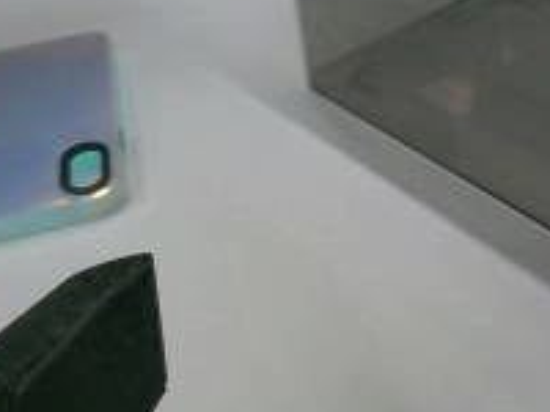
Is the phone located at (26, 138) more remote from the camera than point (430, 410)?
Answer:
Yep.
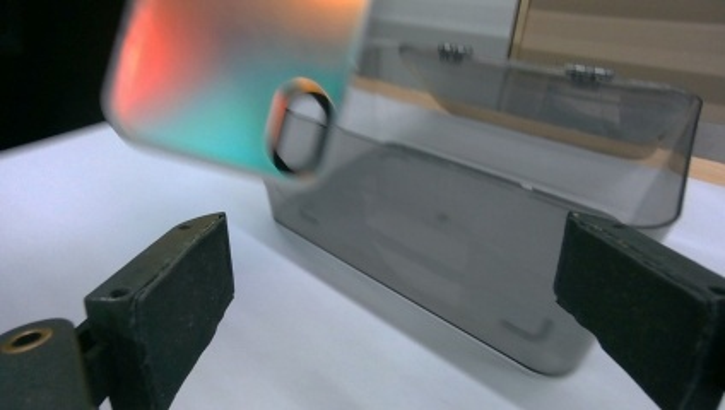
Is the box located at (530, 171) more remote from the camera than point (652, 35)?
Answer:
Nope.
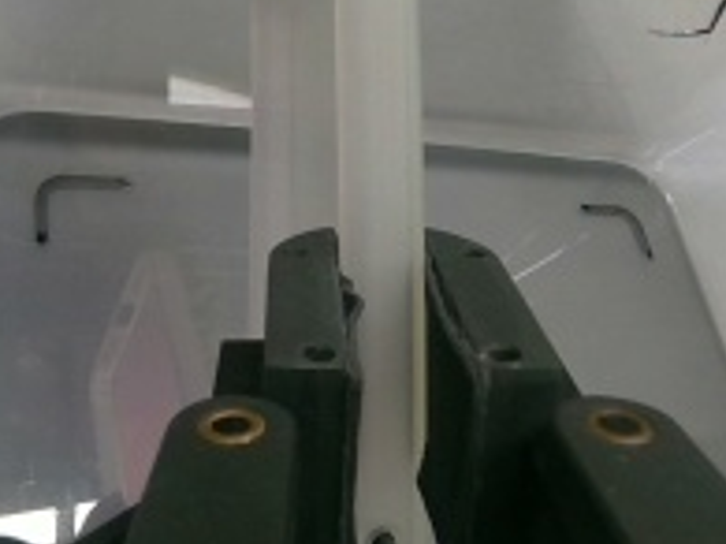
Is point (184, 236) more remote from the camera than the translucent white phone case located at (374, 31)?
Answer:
Yep.
